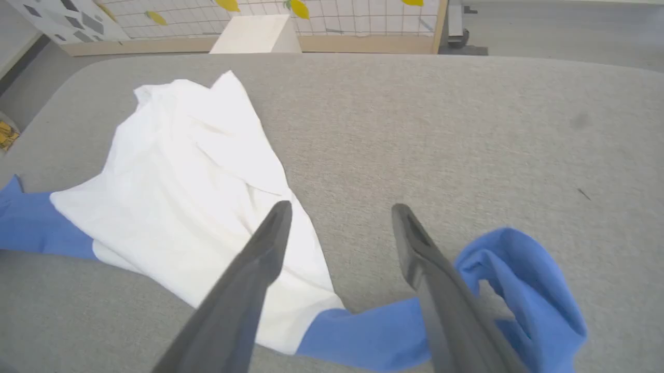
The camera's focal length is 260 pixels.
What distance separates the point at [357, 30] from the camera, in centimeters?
82.7 cm
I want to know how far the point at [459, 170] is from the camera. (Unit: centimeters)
25.4 cm
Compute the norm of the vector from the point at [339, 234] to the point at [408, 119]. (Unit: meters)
0.154 m
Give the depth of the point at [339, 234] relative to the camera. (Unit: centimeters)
24.2 cm
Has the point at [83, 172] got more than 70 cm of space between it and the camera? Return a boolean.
False
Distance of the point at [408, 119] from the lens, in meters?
0.291 m
